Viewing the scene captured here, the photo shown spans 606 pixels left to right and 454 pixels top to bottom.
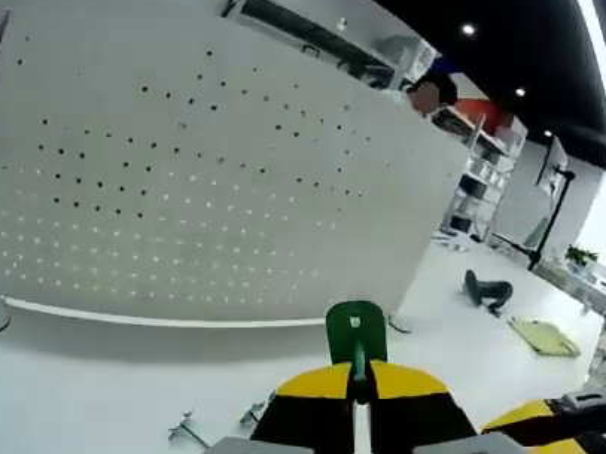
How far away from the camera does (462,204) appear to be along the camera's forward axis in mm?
3888

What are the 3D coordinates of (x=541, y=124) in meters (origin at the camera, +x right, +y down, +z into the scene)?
(4.170, -1.842, 4.199)

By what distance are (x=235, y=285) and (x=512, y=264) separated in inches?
71.27

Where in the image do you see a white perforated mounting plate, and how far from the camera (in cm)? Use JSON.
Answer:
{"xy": [198, 209], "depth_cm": 34.4}

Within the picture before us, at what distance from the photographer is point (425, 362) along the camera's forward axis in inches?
19.18

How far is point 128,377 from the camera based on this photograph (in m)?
0.283

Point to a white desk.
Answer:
(49,404)

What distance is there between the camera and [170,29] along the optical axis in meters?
0.243

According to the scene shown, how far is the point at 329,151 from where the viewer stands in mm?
386

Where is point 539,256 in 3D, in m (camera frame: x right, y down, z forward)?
(1.586, 0.221, 1.688)

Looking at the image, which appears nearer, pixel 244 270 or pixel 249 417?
pixel 249 417

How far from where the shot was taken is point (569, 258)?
2.773 metres

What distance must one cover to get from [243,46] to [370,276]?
0.407 m

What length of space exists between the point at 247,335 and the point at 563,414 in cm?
39.5

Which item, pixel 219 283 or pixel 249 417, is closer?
pixel 249 417

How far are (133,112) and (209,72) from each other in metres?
0.087

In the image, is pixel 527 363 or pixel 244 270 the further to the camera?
pixel 527 363

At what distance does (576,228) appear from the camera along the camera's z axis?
12.222 feet

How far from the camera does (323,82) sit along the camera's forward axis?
13.36 inches

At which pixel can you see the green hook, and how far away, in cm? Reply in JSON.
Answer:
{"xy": [353, 331], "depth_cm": 12.6}
